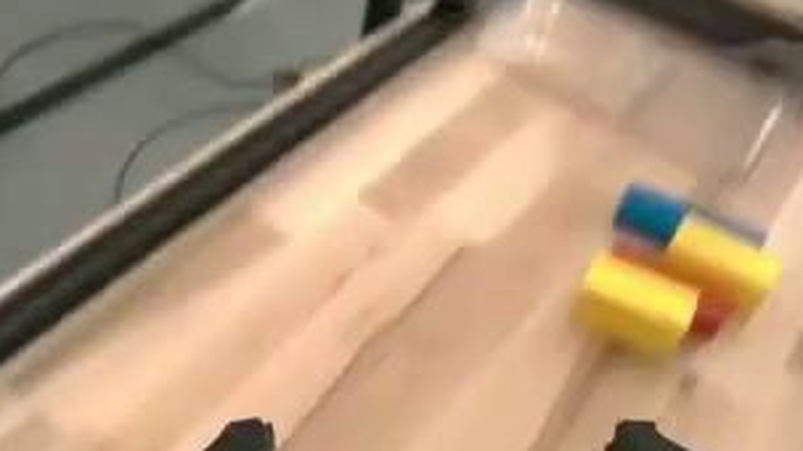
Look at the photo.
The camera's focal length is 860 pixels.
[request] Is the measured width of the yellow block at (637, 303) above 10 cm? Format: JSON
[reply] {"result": false}
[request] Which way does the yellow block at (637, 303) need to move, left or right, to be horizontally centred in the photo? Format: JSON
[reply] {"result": "left"}
